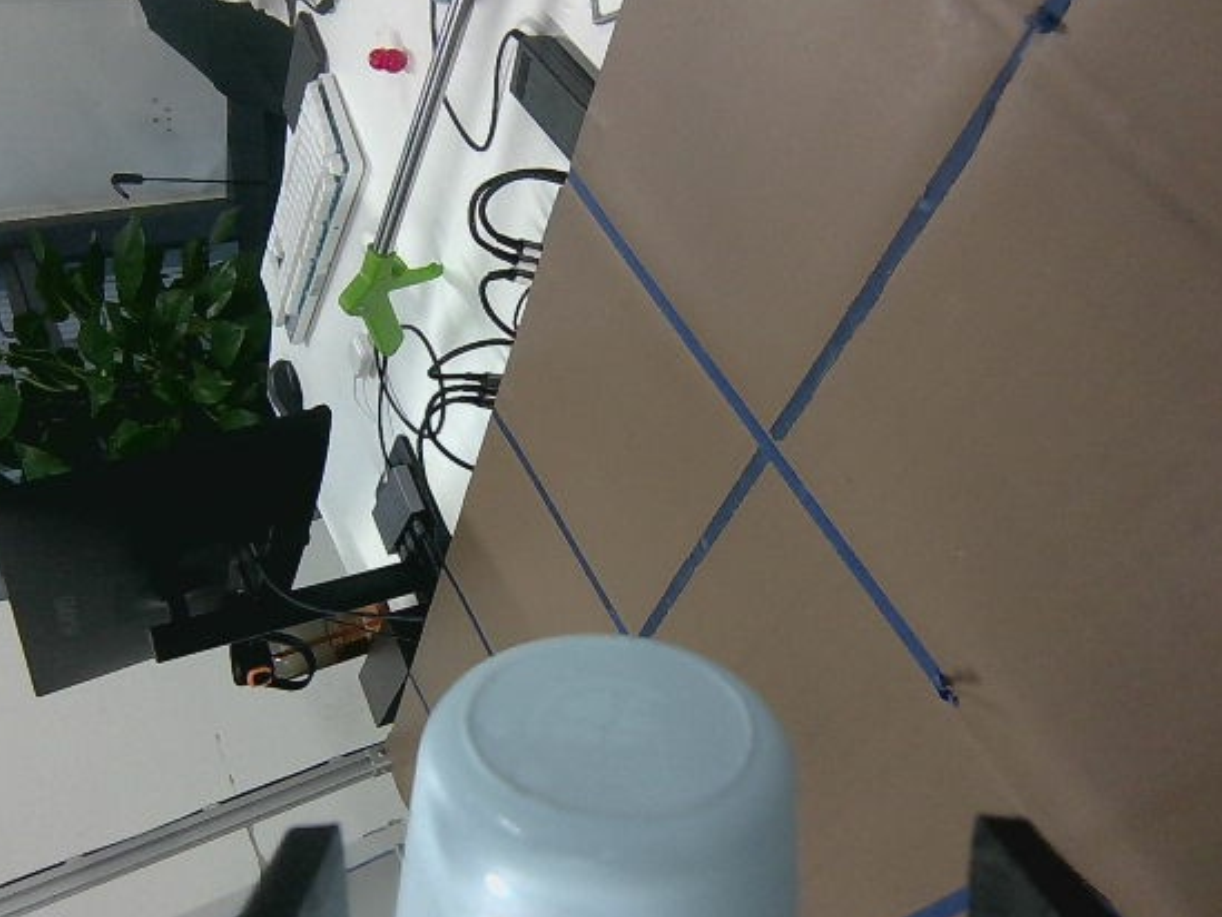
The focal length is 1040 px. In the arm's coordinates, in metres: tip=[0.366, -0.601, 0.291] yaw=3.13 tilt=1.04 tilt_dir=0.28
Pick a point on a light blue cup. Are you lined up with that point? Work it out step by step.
Light blue cup: at (602, 840)
Spot straight below the gripper: (650, 844)
Gap right in the image ~ 0.010 m (measured in the arm's xy plane; from this camera angle, the point appears left of the landing spot)
Gap up in the image ~ 0.015 m
Image right, in the arm's axes = (cos(yaw), sin(yaw)) = (cos(3.13), sin(3.13)) = (-1.000, 0.012)
Image up, in the arm's axes = (-sin(yaw), cos(yaw)) = (-0.012, -1.000)
Move = gap right * image right + gap up * image up = 0.010 * (-1.000, 0.012) + 0.015 * (-0.012, -1.000) = (-0.010, -0.015) m
Goal = tip + move = (0.366, -0.601) + (-0.010, -0.015) = (0.356, -0.616) m
Length of the move = sqrt((-0.010)**2 + (-0.015)**2) = 0.018 m
Lined up (within 0.02 m)? 0.018 < 0.02, so yes
